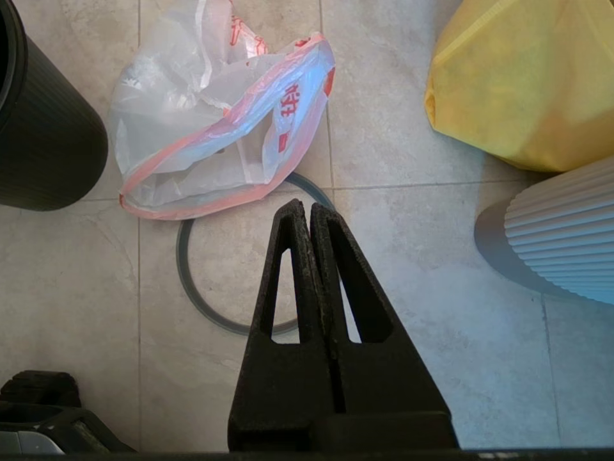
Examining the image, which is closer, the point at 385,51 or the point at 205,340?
the point at 205,340

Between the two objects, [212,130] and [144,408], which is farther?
[144,408]

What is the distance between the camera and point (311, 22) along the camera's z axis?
26.81 inches

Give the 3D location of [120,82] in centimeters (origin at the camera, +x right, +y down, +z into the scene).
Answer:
(-27.8, -22.0, 58.6)

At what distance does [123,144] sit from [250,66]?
0.236 metres

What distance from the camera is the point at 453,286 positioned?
2.092ft

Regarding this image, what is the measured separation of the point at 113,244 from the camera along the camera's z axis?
0.620 m

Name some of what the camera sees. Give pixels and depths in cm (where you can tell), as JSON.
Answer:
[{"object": "hoop", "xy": [180, 256]}, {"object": "bin", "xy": [25, 147], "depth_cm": 43.0}]

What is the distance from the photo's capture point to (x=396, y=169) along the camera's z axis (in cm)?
65.6

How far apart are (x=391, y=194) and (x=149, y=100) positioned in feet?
1.290

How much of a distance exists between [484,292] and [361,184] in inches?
9.89

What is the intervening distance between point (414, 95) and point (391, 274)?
0.292 meters

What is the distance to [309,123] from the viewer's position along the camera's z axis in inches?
20.61

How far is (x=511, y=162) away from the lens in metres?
0.618

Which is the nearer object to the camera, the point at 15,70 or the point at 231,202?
the point at 15,70

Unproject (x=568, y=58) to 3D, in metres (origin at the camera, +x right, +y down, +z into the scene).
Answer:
(0.265, -0.174, 0.428)

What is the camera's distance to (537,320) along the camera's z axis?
639 mm

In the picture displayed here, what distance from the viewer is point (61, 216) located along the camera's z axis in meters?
0.621
